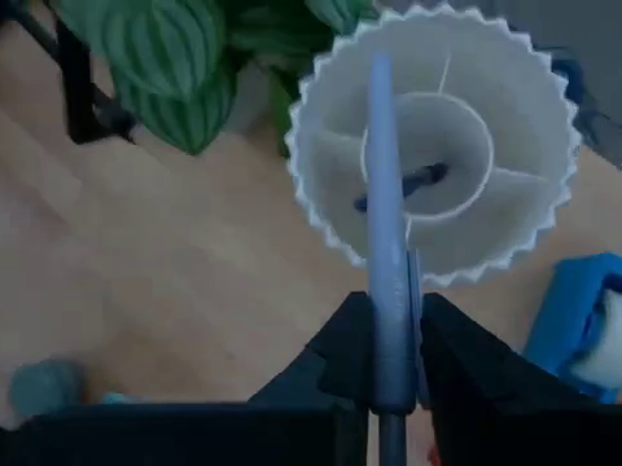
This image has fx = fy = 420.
Q: Depth of the spot at (272, 425) from the viewer? (in mm) Digits only.
A: 35
Q: Could you tell me how far apart the spot at (272, 425) and the spot at (183, 313) really are? (in mm) Digits only.
A: 452
Q: What's the camera's distance to the spot at (394, 409)? (in mm) Digits only.
A: 85
Q: camera to the spot at (112, 368) distance pls
(in mm) Digits only.
A: 476
Q: How far back from the lens is the spot at (125, 69)? (in mm) Digits only.
A: 206
Q: What's the distance to the spot at (68, 337) from the camera position? (in mm) Digits only.
A: 494
